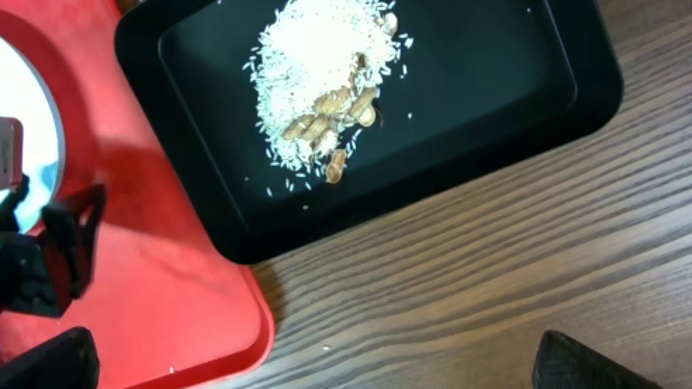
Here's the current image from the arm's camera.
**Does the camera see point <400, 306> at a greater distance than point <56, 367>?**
yes

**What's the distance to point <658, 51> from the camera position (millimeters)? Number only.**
285

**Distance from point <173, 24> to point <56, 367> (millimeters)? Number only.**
286

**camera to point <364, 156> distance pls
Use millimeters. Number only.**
320

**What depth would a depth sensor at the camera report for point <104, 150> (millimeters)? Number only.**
344

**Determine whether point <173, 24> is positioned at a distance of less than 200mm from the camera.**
no

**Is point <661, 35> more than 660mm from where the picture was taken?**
no

